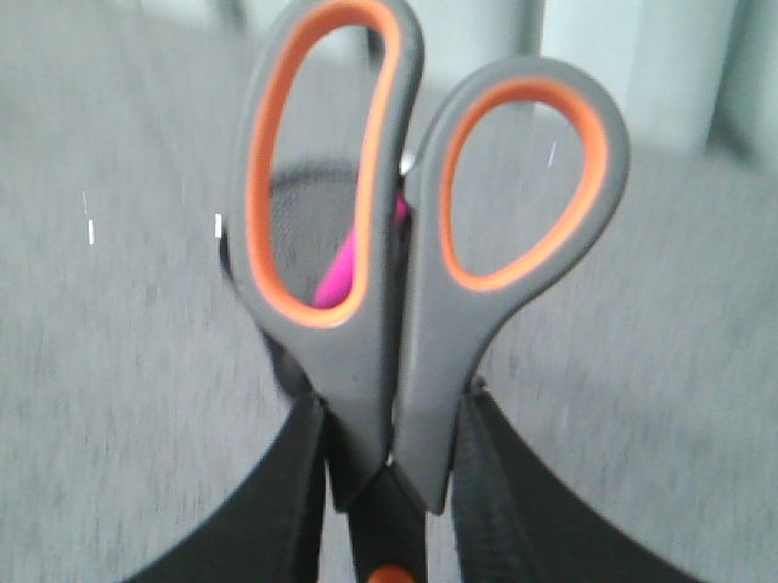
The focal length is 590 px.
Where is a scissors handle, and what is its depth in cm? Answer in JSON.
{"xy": [344, 343], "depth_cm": 11.8}
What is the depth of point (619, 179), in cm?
11.9
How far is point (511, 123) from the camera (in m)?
0.502
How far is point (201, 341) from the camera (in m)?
0.364
